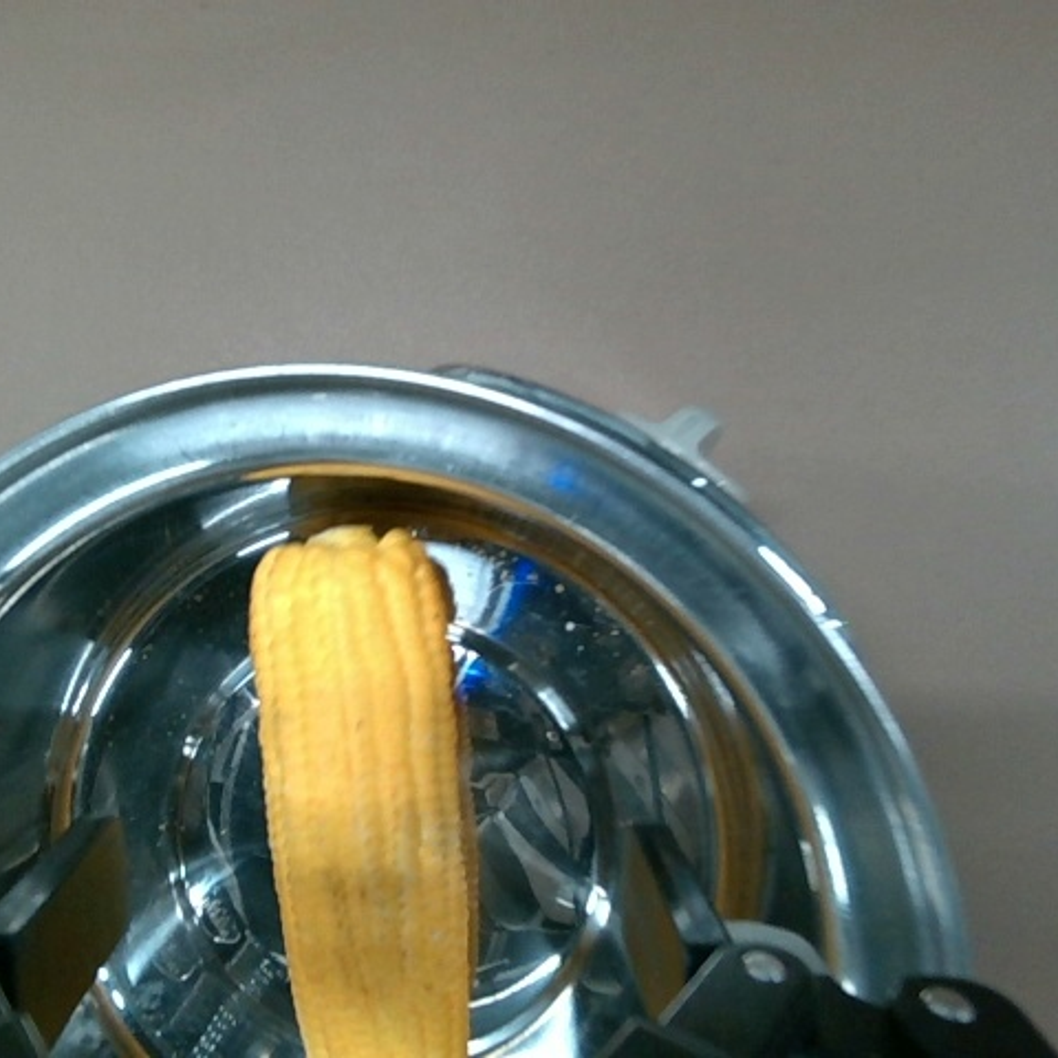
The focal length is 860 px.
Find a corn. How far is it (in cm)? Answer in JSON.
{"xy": [351, 607], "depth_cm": 19.2}
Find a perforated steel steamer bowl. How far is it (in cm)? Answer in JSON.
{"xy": [31, 666], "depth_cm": 20.3}
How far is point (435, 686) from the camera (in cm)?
19.2
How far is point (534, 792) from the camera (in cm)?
25.4
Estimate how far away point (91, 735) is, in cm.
23.1
